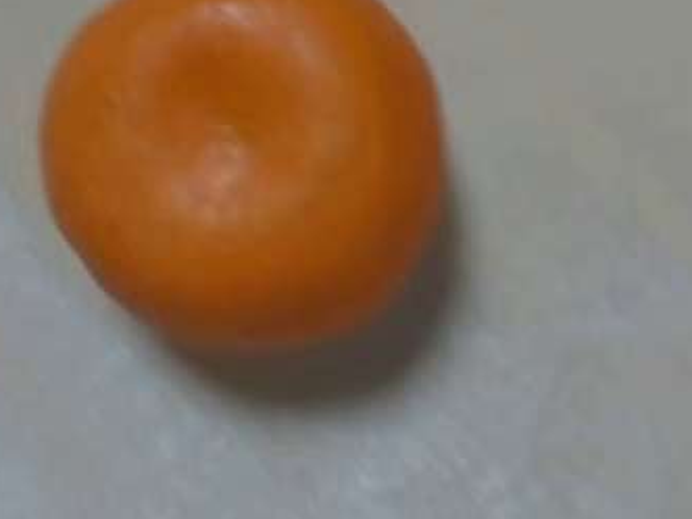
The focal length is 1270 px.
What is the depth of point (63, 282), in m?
0.27
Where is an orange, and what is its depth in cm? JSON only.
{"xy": [240, 136], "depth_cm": 21.2}
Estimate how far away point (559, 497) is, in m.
0.27
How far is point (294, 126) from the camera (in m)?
0.21
